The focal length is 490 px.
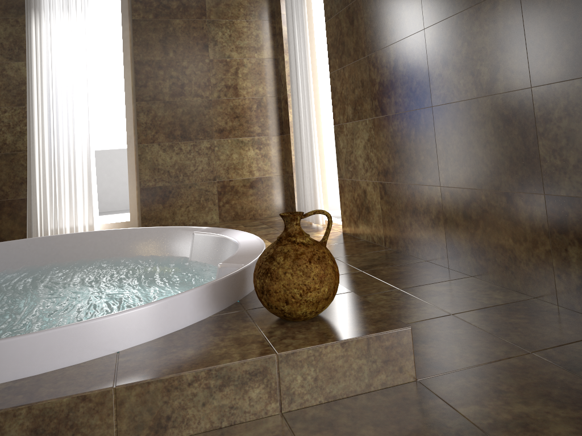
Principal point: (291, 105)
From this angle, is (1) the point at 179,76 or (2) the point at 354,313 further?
(1) the point at 179,76

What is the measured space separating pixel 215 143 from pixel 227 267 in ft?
8.88

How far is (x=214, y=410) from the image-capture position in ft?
3.34

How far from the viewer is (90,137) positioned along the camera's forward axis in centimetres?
398

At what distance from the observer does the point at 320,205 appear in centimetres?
353

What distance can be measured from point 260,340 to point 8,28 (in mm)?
3685

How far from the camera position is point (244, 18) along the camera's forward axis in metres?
4.48

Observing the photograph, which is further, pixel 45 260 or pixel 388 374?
pixel 45 260

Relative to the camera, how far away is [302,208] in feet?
12.6

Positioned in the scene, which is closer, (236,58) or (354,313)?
(354,313)

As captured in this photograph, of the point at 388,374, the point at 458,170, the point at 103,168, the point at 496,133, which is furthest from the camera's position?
the point at 103,168

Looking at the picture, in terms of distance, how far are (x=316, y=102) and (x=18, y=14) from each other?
253 cm

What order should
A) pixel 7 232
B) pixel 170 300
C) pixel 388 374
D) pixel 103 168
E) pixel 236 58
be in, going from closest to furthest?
pixel 388 374 → pixel 170 300 → pixel 7 232 → pixel 236 58 → pixel 103 168

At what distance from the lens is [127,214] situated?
577 cm

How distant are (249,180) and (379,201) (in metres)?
1.82

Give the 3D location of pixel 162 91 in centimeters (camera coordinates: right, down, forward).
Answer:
(-109, -12, 419)

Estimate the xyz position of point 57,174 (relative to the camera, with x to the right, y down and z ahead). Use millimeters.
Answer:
(-1824, 539, 3840)

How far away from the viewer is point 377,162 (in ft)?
9.01

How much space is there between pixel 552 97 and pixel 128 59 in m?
3.50

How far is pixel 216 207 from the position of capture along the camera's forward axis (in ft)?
13.8

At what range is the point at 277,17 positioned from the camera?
4513 mm

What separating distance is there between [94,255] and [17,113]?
1828 millimetres

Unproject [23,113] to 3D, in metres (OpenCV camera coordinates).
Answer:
(-2.10, 0.07, 3.86)
